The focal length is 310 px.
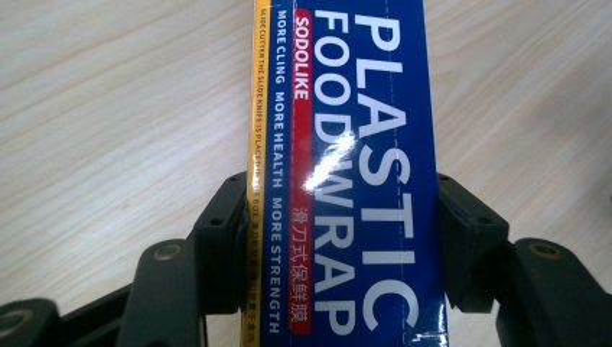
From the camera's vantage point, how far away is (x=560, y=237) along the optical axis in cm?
23.0

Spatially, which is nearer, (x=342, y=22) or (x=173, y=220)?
(x=342, y=22)

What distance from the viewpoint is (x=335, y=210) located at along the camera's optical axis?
0.086m

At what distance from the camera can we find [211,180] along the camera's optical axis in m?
0.178

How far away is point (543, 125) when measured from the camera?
23.4cm

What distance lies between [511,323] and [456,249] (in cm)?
1.9

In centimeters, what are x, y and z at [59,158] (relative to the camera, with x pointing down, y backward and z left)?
(-0.8, -16.2, 12.8)

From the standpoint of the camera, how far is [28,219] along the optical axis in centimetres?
15.7

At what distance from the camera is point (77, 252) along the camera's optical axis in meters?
0.161

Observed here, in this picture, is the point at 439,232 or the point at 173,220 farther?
the point at 173,220

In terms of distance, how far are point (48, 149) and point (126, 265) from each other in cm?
7.2

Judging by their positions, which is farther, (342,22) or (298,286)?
(342,22)

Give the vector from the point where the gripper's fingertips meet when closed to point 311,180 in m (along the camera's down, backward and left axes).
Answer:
(-0.006, 0.026, 0.008)

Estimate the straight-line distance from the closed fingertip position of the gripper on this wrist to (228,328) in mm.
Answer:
113

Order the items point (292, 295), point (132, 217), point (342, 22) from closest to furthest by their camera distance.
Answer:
1. point (292, 295)
2. point (342, 22)
3. point (132, 217)

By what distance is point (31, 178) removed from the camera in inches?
6.23

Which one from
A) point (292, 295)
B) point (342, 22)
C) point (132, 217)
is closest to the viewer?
point (292, 295)

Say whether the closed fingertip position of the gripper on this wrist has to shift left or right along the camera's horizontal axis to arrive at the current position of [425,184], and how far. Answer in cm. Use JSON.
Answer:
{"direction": "right", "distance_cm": 2.5}

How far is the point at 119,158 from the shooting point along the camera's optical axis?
6.61 inches

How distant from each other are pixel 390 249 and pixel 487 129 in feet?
0.595

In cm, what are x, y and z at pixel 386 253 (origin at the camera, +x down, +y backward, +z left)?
(2.1, -8.4, -2.1)

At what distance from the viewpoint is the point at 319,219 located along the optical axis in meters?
0.085

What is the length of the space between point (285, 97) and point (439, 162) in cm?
15.4

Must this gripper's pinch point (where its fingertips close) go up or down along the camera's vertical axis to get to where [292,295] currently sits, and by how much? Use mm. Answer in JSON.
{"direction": "down", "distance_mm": 24}

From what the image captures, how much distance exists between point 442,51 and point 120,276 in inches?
9.64

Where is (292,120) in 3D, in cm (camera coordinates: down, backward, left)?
(-1.5, -9.1, 0.4)

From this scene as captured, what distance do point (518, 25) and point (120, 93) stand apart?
0.279 meters
